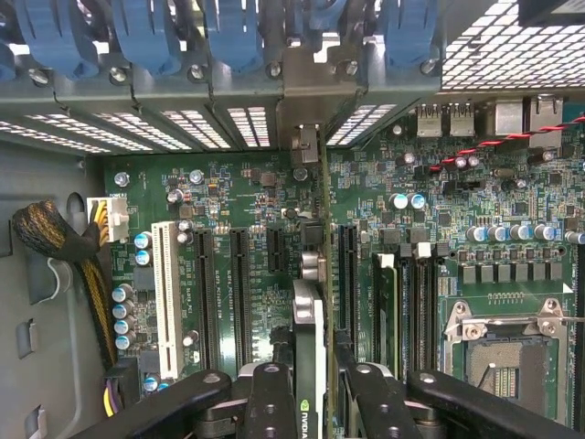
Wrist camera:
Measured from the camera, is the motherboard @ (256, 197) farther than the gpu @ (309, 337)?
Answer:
yes
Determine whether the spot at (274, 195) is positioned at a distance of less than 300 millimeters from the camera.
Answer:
yes
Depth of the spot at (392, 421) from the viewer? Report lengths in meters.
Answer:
0.08 meters
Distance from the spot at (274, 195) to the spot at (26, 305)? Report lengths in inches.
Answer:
5 inches
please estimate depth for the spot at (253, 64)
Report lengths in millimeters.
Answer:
89 millimeters
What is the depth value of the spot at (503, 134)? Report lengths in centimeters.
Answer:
18 centimeters
